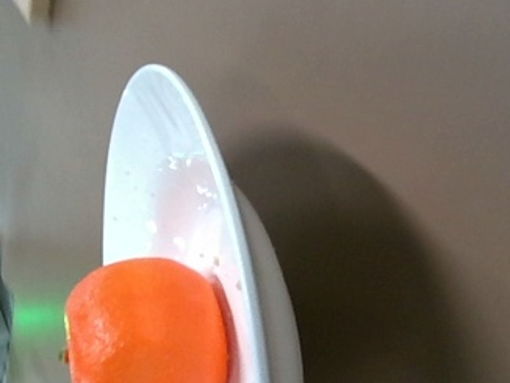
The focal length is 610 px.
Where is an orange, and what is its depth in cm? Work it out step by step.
Position in the image: (143, 318)
Edge pixels: (67, 357), (228, 341)
Size in pixels = sqrt((228 - 67)^2 + (357 - 341)^2) = 162 px
True size: about 5.8 cm
Distance from the camera = focal length * true size / size in pixels = 610 * 5.8 / 162 = 21.8 cm
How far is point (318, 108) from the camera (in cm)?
23.2
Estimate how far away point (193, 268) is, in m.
0.26
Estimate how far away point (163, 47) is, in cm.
32.8
